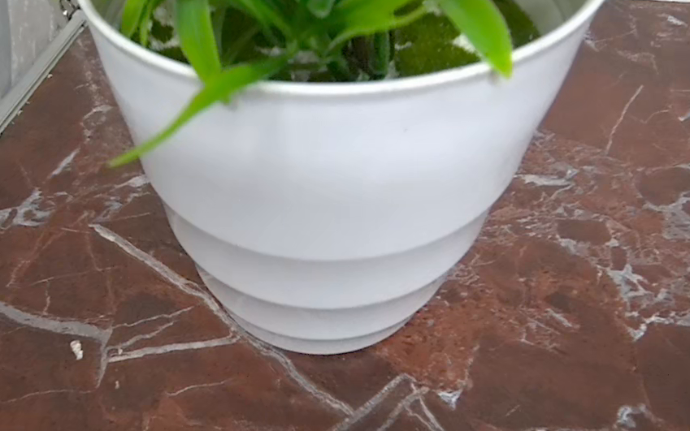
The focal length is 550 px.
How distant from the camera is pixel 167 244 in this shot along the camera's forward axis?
0.754 feet

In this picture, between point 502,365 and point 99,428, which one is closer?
point 99,428

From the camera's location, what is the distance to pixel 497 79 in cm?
11.1

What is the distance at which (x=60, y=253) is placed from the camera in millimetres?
222

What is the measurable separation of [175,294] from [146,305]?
1.2cm

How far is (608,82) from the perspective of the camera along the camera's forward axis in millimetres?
325

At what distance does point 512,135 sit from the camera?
132 millimetres

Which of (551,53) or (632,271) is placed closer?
(551,53)

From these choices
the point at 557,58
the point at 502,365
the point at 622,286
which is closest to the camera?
the point at 557,58

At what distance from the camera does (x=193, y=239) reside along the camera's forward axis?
15.4 centimetres

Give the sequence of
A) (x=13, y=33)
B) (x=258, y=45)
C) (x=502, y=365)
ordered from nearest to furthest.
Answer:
(x=258, y=45)
(x=502, y=365)
(x=13, y=33)

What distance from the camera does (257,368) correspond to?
192 mm

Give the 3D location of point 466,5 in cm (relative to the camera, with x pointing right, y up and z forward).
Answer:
(2.1, 3.5, 11.0)

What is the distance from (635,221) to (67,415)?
239 mm

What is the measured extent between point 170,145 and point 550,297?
0.530 feet

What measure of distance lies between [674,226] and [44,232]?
0.886 ft

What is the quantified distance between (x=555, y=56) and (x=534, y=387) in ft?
0.381

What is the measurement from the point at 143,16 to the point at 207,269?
2.85 inches

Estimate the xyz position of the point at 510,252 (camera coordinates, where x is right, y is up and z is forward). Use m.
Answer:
(0.065, -0.016, 0.239)

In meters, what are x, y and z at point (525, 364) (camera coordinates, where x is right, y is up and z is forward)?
(0.062, -0.051, 0.202)

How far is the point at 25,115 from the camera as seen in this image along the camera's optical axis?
0.937 ft

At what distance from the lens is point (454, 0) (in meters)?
0.111

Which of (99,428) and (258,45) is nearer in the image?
(258,45)
